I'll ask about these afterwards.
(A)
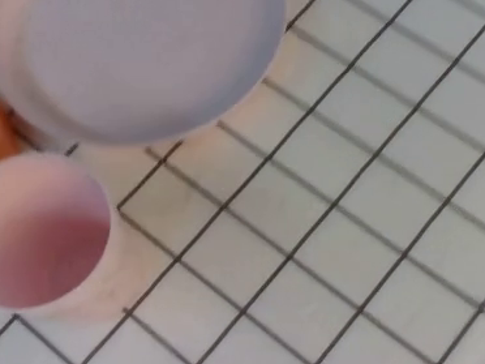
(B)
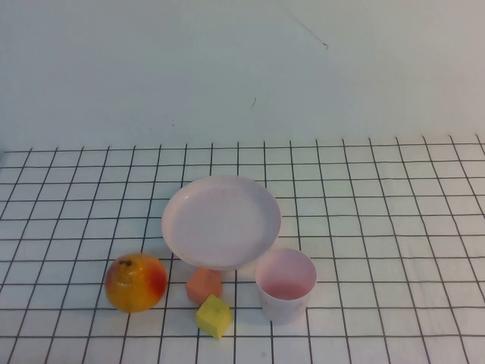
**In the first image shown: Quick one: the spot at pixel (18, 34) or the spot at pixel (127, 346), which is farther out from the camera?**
the spot at pixel (18, 34)

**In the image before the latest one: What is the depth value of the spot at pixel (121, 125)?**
50.7 centimetres

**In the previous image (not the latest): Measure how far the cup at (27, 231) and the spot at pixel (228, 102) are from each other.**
14.6 centimetres

